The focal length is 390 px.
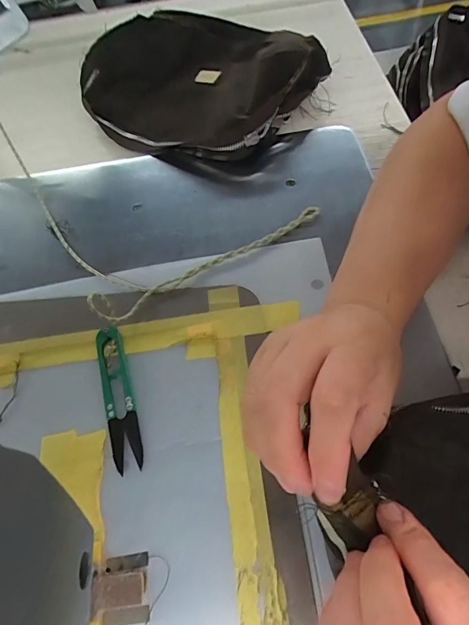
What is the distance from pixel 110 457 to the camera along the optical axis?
0.27 metres

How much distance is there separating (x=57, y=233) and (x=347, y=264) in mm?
266

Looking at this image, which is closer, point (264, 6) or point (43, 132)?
point (43, 132)

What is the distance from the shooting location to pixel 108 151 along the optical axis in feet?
1.46

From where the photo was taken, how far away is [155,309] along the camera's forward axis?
318 millimetres

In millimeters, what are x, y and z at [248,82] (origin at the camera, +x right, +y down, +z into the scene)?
(15, -243, 413)

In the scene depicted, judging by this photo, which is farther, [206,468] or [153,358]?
[153,358]

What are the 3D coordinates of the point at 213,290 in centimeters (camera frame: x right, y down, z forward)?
(-1.7, -1.8, 31.9)

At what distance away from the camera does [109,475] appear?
265 millimetres

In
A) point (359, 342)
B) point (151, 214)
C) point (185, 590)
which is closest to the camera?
point (359, 342)

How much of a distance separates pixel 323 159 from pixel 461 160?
5.08 inches

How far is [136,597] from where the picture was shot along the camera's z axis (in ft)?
0.75

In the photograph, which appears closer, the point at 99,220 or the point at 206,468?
the point at 206,468

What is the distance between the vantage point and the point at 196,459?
0.27 metres

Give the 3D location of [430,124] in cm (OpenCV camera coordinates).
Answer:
(15.5, -14.8, 30.6)

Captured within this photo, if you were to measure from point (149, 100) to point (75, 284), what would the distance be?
10.50 inches

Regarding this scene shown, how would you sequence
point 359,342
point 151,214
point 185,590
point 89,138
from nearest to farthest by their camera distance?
point 359,342, point 185,590, point 151,214, point 89,138

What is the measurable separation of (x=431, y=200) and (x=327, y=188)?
10.2 centimetres

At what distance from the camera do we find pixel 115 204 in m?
0.38

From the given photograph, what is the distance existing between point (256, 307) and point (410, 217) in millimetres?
131

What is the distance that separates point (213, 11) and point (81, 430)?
678mm

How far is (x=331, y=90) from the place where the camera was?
0.45m

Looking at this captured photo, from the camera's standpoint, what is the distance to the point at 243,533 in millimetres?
241
